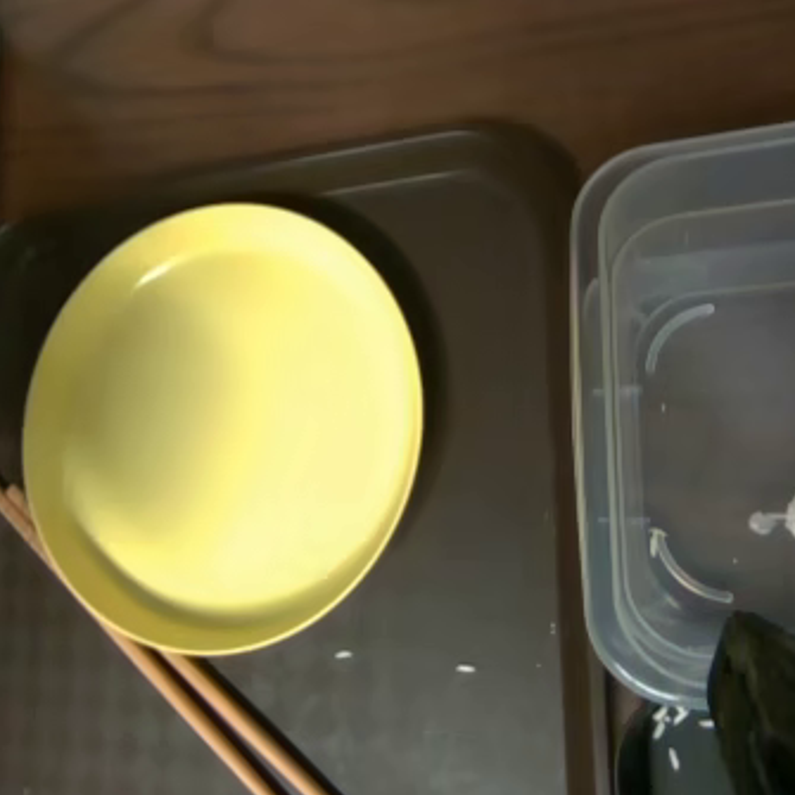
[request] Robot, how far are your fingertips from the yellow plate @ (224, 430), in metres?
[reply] It's 0.241 m.
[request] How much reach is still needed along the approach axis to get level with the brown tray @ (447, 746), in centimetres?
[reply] Still 12.9 cm.
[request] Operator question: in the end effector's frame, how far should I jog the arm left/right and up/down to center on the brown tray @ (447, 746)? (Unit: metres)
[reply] Go 0.045 m right and 0.160 m down.
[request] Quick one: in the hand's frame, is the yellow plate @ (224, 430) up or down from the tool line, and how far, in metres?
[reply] You'd move 0.080 m down.
